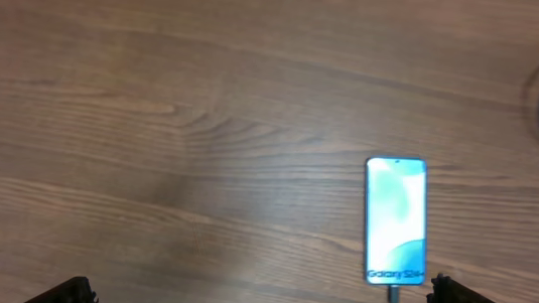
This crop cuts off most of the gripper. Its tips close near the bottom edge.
Current distance from fingertips to the phone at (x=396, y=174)? A rough figure will do. The phone is 36 cm away.
